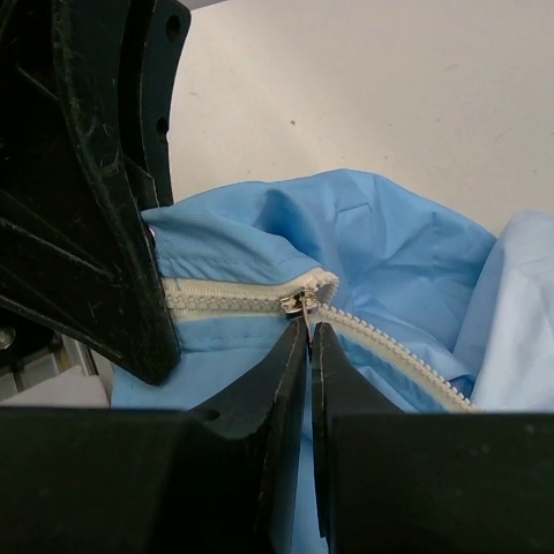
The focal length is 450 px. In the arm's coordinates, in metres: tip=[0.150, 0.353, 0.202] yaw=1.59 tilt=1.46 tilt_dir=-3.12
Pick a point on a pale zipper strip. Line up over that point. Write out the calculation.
Pale zipper strip: at (222, 294)
Where the gripper would land: (318, 456)
Offset right in the image ≈ -0.031 m
Offset up in the image ≈ 0.011 m
Image right, in the arm's axes = (cos(yaw), sin(yaw)) = (cos(1.59), sin(1.59)) = (-0.019, 1.000)
Image up, in the arm's axes = (-sin(yaw), cos(yaw)) = (-1.000, -0.019)
Move = offset right × image right + offset up × image up = -0.031 × (-0.019, 1.000) + 0.011 × (-1.000, -0.019) = (-0.010, -0.031) m
Goal = tip + move = (0.150, 0.353) + (-0.010, -0.031) = (0.140, 0.322) m
Length of the move = √((-0.010)² + (-0.031)²) = 0.033 m
Lined up to begin with (within 0.02 m)? 0.033 ≥ 0.02, so no
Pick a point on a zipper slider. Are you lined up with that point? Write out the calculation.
Zipper slider: at (299, 302)
Where the gripper would land: (318, 456)
Offset right in the image ≈ -0.005 m
Offset up in the image ≈ 0.012 m
Image right, in the arm's axes = (cos(yaw), sin(yaw)) = (cos(1.59), sin(1.59)) = (-0.019, 1.000)
Image up, in the arm's axes = (-sin(yaw), cos(yaw)) = (-1.000, -0.019)
Move = offset right × image right + offset up × image up = -0.005 × (-0.019, 1.000) + 0.012 × (-1.000, -0.019) = (-0.012, -0.005) m
Goal = tip + move = (0.150, 0.353) + (-0.012, -0.005) = (0.138, 0.348) m
Length of the move = √((-0.012)² + (-0.005)²) = 0.013 m
Lined up (within 0.02 m)? 0.013 < 0.02, so yes
